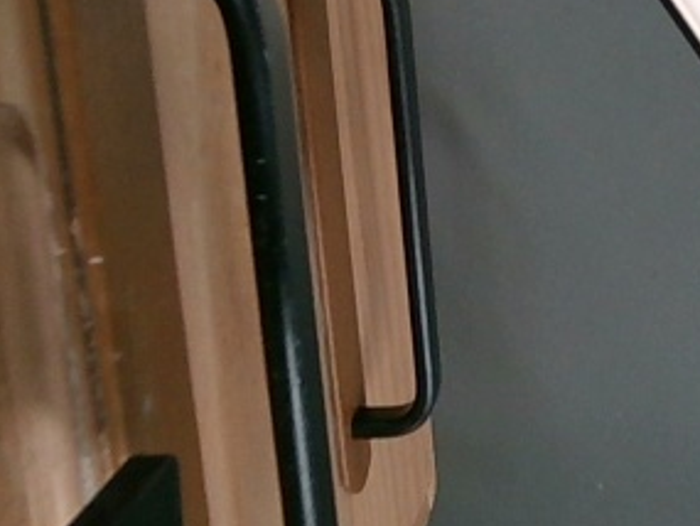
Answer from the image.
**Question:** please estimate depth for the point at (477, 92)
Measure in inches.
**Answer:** It's about 16.8 in away.

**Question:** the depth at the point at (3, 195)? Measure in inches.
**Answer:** It's about 6.3 in away.

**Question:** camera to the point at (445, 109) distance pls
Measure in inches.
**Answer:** About 17.1 in from the camera.

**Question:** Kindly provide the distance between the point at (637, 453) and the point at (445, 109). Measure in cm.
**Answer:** Somewhere around 19.2 cm.

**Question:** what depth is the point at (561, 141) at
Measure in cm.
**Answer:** I'd say 42.4 cm.

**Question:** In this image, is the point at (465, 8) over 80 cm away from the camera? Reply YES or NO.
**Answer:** NO

